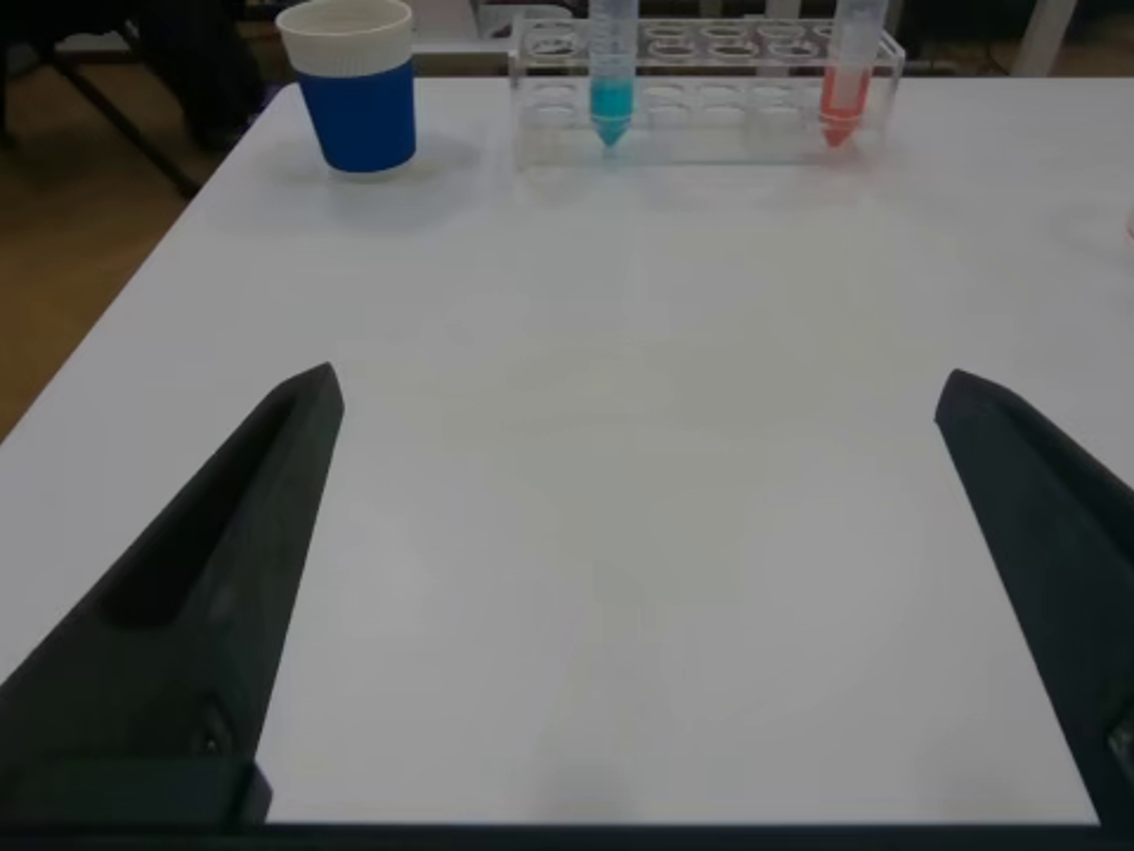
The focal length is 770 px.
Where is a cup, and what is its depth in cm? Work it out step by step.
Pixel: (348, 39)
Opposite edges: (300, 88), (411, 85)
Span in the image = √((411 − 300)² + (88 − 85)²) = 111 px
Physical span ≈ 6.4 cm
Depth = focal length × physical span / span in the image = 770 × 6.4 / 111 = 44.4 cm
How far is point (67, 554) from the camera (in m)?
0.276
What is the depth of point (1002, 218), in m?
0.452
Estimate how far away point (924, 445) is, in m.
0.314
